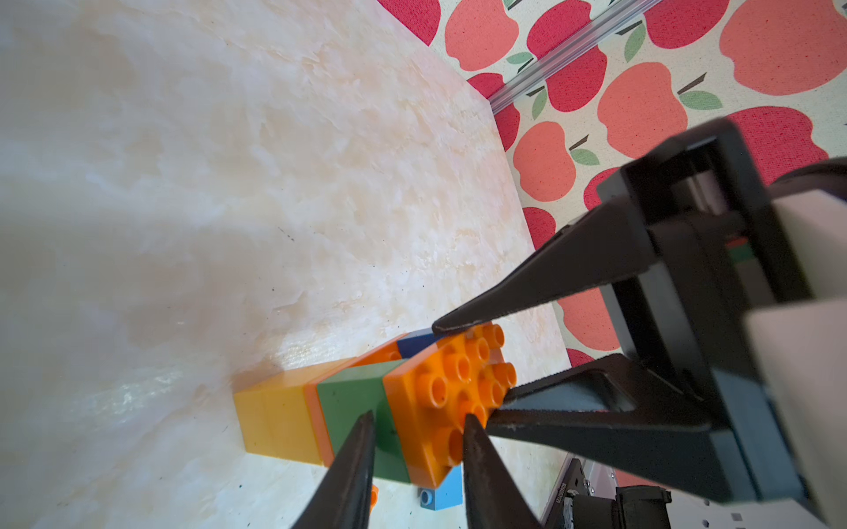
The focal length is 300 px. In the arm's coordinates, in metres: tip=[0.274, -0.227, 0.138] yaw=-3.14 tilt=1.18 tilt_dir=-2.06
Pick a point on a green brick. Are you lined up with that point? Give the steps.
Green brick: pixel (351, 393)
Where the gripper would land if lowered straight down: (418, 426)
Gap right in the image: about -0.013 m
Gap up in the image: about 0.010 m
Image right, in the arm's axes = (cos(yaw), sin(yaw)) = (cos(-3.14), sin(-3.14)) = (-1.000, -0.002)
Image up, in the arm's axes = (-sin(yaw), cos(yaw)) = (0.002, -1.000)
Move = gap right * image right + gap up * image up = -0.013 * (-1.000, -0.002) + 0.010 * (0.002, -1.000) = (0.013, -0.010) m
Goal = tip + move = (0.274, -0.227) + (0.013, -0.010) = (0.287, -0.237) m
Length of the move = sqrt(0.013^2 + (-0.010)^2) = 0.016 m
Lined up (within 0.02 m)? 0.016 < 0.02, so yes
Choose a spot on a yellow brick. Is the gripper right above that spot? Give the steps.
Yellow brick: pixel (271, 408)
Where the gripper would land if lowered straight down: (418, 426)
Gap right in the image: about -0.011 m
Gap up in the image: about 0.007 m
Image right, in the arm's axes = (cos(yaw), sin(yaw)) = (cos(-3.14), sin(-3.14)) = (-1.000, -0.002)
Image up, in the arm's axes = (-sin(yaw), cos(yaw)) = (0.002, -1.000)
Move = gap right * image right + gap up * image up = -0.011 * (-1.000, -0.002) + 0.007 * (0.002, -1.000) = (0.011, -0.007) m
Goal = tip + move = (0.274, -0.227) + (0.011, -0.007) = (0.285, -0.234) m
Length of the move = sqrt(0.011^2 + (-0.007)^2) = 0.013 m
Lined up (within 0.02 m)? 0.013 < 0.02, so yes
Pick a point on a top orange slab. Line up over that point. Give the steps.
Top orange slab: pixel (454, 381)
Where the gripper would land if lowered straight down: (418, 426)
Gap right in the image: about 0.006 m
Gap up in the image: about 0.013 m
Image right, in the arm's axes = (cos(yaw), sin(yaw)) = (cos(-3.14), sin(-3.14)) = (-1.000, -0.002)
Image up, in the arm's axes = (-sin(yaw), cos(yaw)) = (0.002, -1.000)
Move = gap right * image right + gap up * image up = 0.006 * (-1.000, -0.002) + 0.013 * (0.002, -1.000) = (-0.006, -0.013) m
Goal = tip + move = (0.274, -0.227) + (-0.006, -0.013) = (0.268, -0.240) m
Length of the move = sqrt((-0.006)^2 + (-0.013)^2) = 0.014 m
Already lined up (within 0.02 m)? 0.014 < 0.02, so yes
